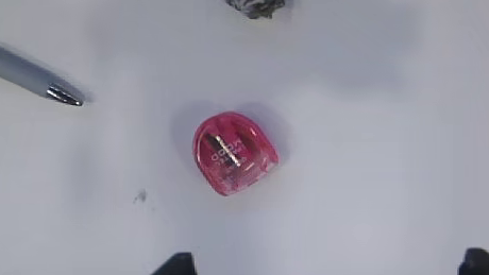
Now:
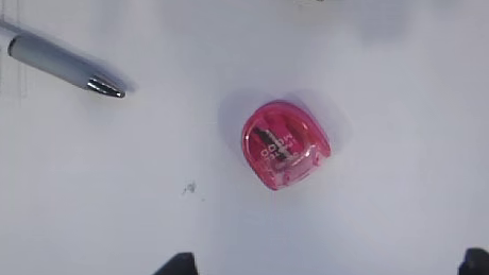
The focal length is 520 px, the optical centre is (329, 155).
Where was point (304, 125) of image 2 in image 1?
[253, 132]
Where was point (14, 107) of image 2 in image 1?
out of view
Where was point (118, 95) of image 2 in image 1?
[76, 103]
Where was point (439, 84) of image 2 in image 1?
[376, 99]
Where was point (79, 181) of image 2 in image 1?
[29, 188]
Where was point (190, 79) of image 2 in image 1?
[146, 90]
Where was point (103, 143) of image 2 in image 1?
[57, 151]
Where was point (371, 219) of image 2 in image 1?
[315, 226]
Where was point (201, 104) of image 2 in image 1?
[155, 114]
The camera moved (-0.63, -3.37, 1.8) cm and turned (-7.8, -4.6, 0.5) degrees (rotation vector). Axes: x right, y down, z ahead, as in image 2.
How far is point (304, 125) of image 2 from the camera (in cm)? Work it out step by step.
In image 1: (253, 132)
Lens distortion: small
With the camera's turn undone = (253, 132) rotated by (7.8, 4.6, -0.5) degrees = (294, 61)
Shift in y = 61 - 125 = -64 px
Pixels from centre = 61 - 155 = -94 px
Depth = (focal length * move down - pixels from centre * move ahead) / shift = (520 * (-3.37) - (-94) * 1.8) / (-64) = (-1752.4 - (-169.2)) / (-64) = -1583.2 / (-64) = 24.7 cm
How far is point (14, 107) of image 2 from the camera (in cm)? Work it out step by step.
In image 1: out of view, so can't triangulate
Estimated depth ≈ 26.8 cm
